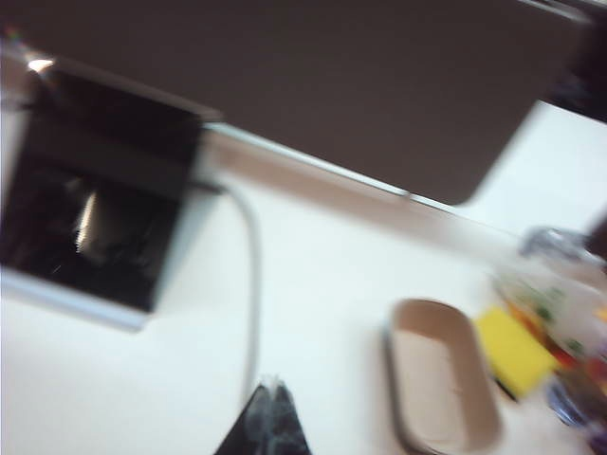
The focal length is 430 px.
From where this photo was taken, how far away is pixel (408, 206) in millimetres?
Its depth is about 750 mm.
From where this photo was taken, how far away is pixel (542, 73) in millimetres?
Its depth is about 560 mm.
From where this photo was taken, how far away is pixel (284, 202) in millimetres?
Its depth is about 686 mm.
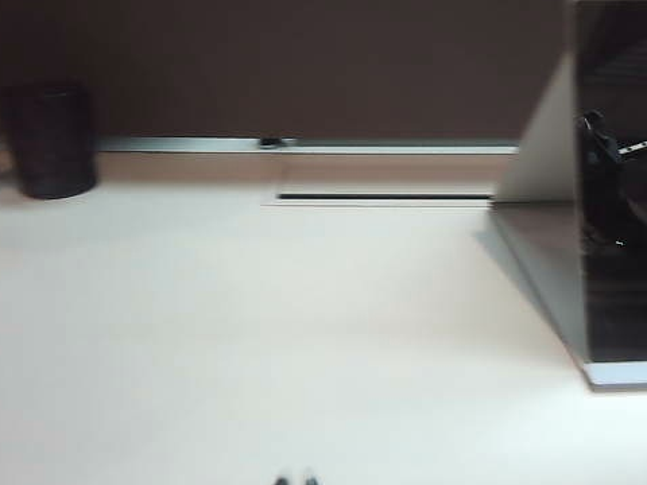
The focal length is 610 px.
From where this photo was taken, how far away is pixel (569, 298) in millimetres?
Its depth is about 415 mm.
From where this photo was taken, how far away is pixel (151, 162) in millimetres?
Its depth is about 687 mm.
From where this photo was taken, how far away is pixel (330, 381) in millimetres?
Its depth is about 351 mm.
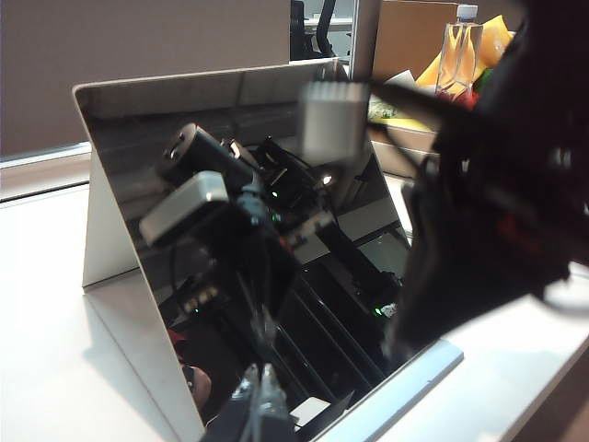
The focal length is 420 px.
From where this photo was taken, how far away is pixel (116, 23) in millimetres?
Its depth is about 629 mm.
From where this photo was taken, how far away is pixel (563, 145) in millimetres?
Its depth is about 159 mm.
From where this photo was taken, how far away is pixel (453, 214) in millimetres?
Its depth is about 171 mm.
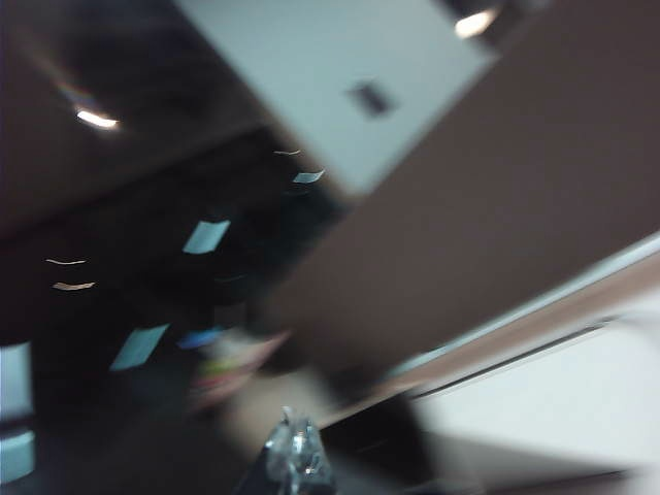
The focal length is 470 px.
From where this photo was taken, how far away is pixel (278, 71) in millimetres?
Its depth is about 2017 mm.
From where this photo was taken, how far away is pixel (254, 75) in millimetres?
Its depth is about 2002 mm.
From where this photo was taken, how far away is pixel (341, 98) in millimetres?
Its depth is about 2022 mm.
